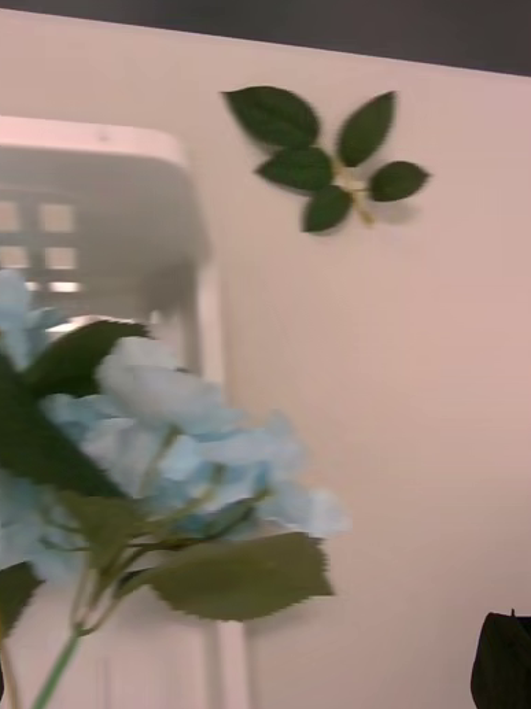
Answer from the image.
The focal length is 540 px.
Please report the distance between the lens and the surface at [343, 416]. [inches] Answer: approx. 14.1 in
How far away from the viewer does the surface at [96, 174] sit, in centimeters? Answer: approx. 23.1 cm
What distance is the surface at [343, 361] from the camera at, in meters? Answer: approx. 0.367 m
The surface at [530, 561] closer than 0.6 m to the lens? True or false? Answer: true
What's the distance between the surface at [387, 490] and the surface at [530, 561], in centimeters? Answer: approx. 11.7 cm
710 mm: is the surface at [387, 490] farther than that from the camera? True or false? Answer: false
